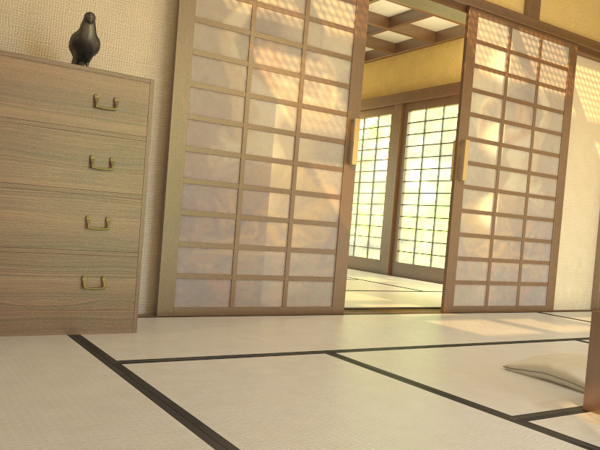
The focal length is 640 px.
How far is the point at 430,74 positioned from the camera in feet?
26.4

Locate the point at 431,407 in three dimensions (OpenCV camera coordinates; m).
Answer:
(0.44, 0.61, 2.13)

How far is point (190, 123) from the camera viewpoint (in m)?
3.61

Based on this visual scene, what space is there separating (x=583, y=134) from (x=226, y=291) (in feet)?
12.4

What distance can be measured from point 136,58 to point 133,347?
1678 millimetres

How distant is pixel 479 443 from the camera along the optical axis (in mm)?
1800

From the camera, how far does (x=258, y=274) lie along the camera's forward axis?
154 inches

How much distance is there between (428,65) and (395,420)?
22.3 ft

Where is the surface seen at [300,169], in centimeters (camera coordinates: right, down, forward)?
(0, -35, 404)

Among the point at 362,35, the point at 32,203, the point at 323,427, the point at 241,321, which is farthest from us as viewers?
the point at 362,35

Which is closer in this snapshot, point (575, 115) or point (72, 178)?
point (72, 178)

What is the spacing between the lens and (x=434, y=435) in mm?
1836

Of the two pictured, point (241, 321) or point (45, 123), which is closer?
point (45, 123)

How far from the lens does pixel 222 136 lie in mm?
3729

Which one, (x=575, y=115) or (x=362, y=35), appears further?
(x=575, y=115)

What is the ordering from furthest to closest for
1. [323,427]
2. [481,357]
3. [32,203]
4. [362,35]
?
1. [362,35]
2. [481,357]
3. [32,203]
4. [323,427]

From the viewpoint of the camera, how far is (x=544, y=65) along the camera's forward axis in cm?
531

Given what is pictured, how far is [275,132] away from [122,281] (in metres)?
1.45

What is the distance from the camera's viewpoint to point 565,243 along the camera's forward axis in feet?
18.9

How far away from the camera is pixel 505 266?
5.17m

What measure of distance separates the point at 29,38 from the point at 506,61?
11.5 feet

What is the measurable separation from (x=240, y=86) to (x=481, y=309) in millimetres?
2617

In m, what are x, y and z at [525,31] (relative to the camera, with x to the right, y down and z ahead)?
(1.76, -1.52, 5.14)
